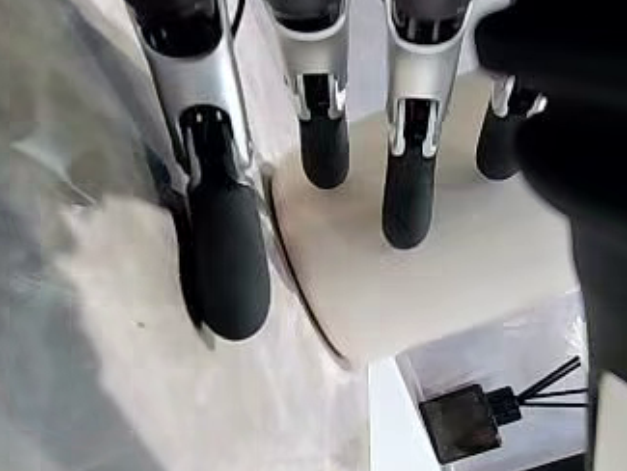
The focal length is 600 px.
Please estimate how far the surface at (114, 103) lies from the surface at (95, 74). Measure in m.
0.005 meters

The surface at (128, 168) further away than the surface at (29, 468)? (Y/N)
Y

Say the depth of the surface at (190, 91). Measure in m.
0.113 meters

I want to know how far the surface at (114, 103) is from the camera. Measure in m.
0.109 meters

Checking: how far is the surface at (95, 74) from my camera right now? Measure in m.
0.105 meters

is the surface at (188, 18) behind the surface at (436, 10) depth-wise
(Y/N)
N

